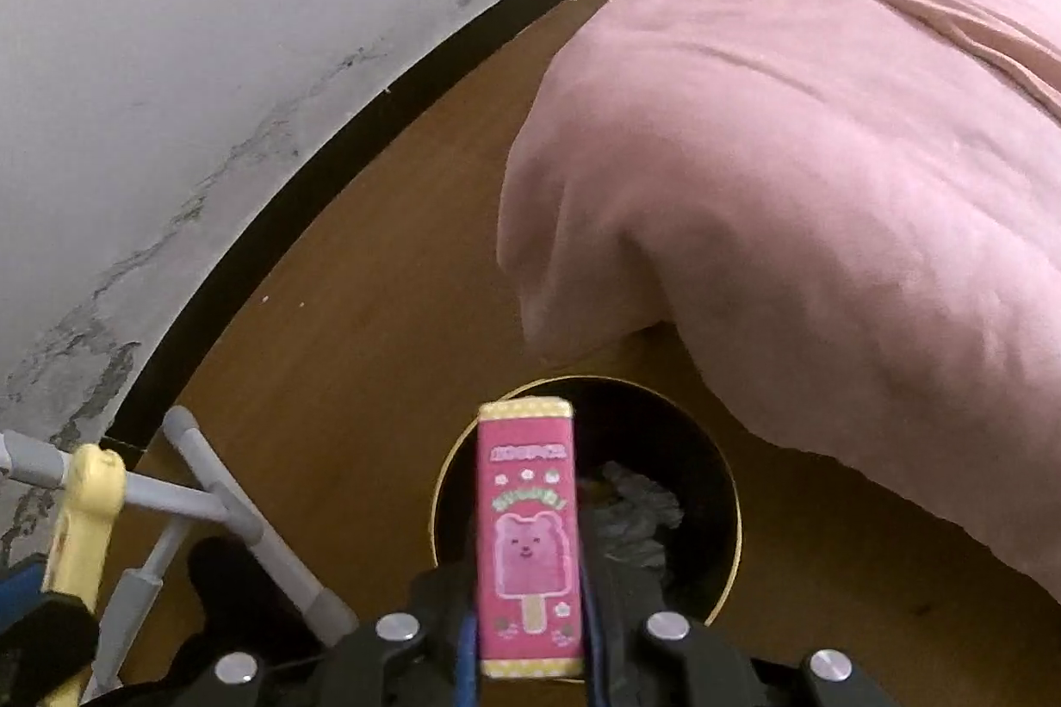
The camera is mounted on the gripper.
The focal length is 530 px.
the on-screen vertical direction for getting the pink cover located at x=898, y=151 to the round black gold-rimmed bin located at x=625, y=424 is down
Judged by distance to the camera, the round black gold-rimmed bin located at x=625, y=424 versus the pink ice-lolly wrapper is farther.
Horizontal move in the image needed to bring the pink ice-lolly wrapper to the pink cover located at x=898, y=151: right.
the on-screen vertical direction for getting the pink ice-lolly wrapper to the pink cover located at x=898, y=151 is up
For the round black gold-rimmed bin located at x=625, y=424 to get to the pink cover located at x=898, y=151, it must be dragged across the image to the right.
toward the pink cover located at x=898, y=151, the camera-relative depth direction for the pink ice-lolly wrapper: farther
